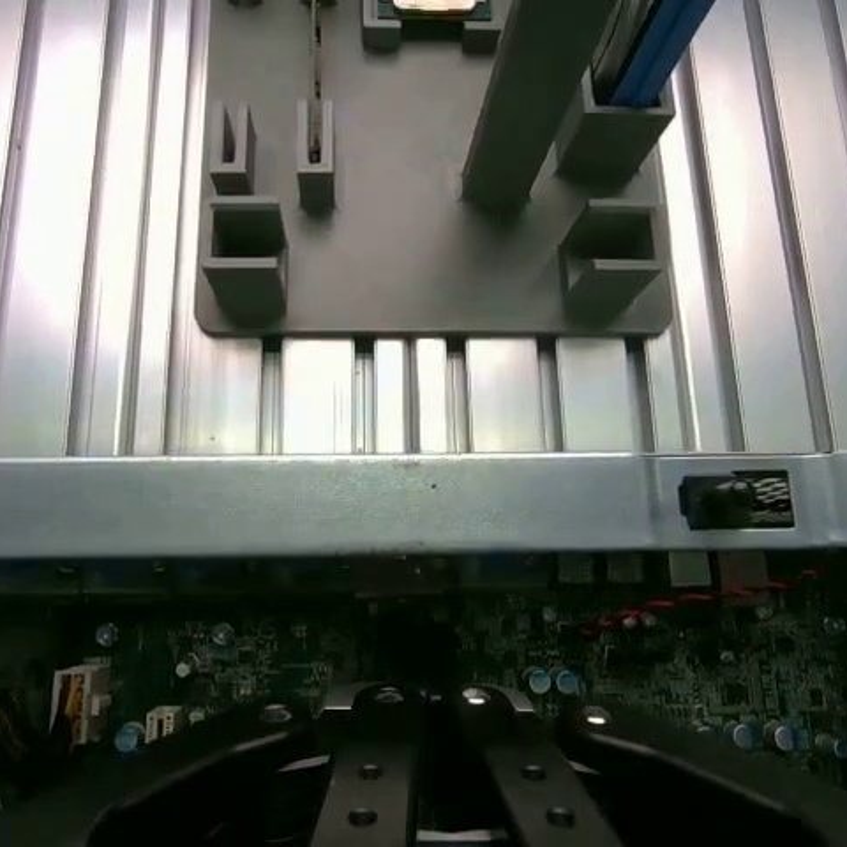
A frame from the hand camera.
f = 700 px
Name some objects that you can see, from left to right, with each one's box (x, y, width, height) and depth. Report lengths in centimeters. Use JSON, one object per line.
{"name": "blue plastic part", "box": [113, 722, 32, 33], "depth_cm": 23.8}
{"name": "gray rectangular bar", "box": [464, 0, 152, 208], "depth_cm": 22.2}
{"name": "blue plastic part", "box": [524, 667, 28, 28], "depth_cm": 24.4}
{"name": "blue plastic part", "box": [554, 669, 27, 28], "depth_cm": 24.6}
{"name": "blue plastic part", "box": [612, 0, 103, 108], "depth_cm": 25.6}
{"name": "blue plastic part", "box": [723, 722, 34, 30], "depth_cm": 24.3}
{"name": "blue plastic part", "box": [768, 722, 30, 31], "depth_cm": 24.3}

